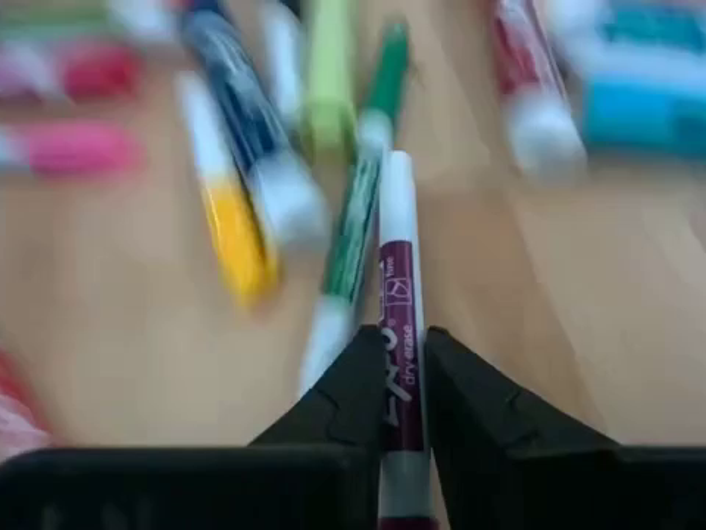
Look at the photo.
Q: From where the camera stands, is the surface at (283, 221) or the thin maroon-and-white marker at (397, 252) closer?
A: the thin maroon-and-white marker at (397, 252)
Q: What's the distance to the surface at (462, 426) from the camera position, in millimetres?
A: 74 mm
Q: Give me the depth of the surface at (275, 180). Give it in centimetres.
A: 14.1 cm
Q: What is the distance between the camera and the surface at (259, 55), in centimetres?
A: 18.7 cm
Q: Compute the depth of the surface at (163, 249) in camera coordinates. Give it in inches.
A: 5.9 in
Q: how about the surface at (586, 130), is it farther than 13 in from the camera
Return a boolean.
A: false
